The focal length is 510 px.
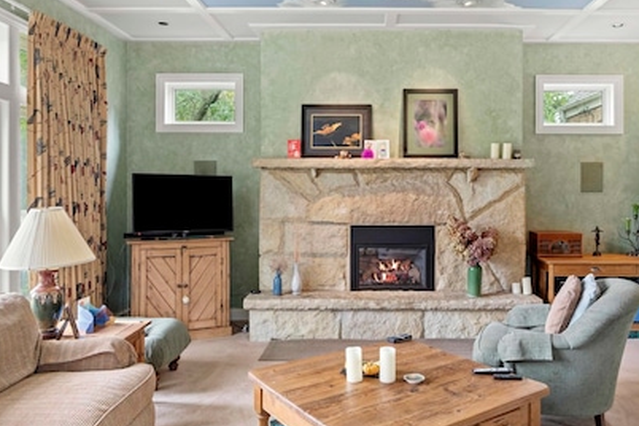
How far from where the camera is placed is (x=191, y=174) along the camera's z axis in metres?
5.55

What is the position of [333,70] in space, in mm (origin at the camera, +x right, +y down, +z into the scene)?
(148, -1368, 4984)

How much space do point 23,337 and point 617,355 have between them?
301cm

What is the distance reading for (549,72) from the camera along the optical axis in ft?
17.2

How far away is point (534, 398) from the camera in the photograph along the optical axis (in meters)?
2.12

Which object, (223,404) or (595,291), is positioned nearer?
(595,291)

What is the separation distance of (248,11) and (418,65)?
5.39 feet

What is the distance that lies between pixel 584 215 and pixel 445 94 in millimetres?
2008

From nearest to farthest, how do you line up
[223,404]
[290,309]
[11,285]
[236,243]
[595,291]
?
1. [595,291]
2. [223,404]
3. [11,285]
4. [290,309]
5. [236,243]

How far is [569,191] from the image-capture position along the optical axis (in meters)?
5.21

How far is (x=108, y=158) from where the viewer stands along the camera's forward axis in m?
5.27

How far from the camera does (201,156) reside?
5562 millimetres

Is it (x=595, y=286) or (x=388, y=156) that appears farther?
(x=388, y=156)

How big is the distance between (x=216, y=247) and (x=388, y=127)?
6.63 feet

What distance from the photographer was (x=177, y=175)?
16.4ft

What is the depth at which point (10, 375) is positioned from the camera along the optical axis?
234 centimetres

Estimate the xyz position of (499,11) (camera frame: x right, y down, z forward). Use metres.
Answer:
(1.58, -1.75, 4.38)

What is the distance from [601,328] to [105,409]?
2.38 meters

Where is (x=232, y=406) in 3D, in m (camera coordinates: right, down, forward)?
(-0.54, 1.23, 3.22)

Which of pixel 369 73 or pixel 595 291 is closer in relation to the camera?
pixel 595 291

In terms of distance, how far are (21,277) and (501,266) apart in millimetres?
4075

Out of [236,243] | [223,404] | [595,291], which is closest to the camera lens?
[595,291]

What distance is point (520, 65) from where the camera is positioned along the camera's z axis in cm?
482
